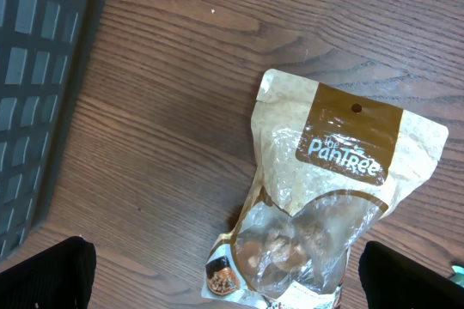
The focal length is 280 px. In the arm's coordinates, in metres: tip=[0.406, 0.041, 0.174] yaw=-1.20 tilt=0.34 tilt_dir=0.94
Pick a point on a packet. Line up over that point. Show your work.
Packet: pixel (348, 150)
Spot straight below the gripper: (256, 162)
Offset right in the image ~ 0.072 m
Offset up in the image ~ 0.018 m
Image right, in the arm's axes = (cos(yaw), sin(yaw)) = (cos(-1.20), sin(-1.20)) = (0.362, -0.932)
Image up, in the arm's axes = (-sin(yaw), cos(yaw)) = (0.932, 0.362)
Move = offset right * image right + offset up * image up = 0.072 * (0.362, -0.932) + 0.018 * (0.932, 0.362) = (0.043, -0.061) m
New position = tip + move = (0.406, 0.041) + (0.043, -0.061) = (0.449, -0.020) m
Length of the move = sqrt(0.043**2 + (-0.061)**2) = 0.075 m
Lined up to begin with (within 0.02 m)? 0.075 >= 0.02, so no
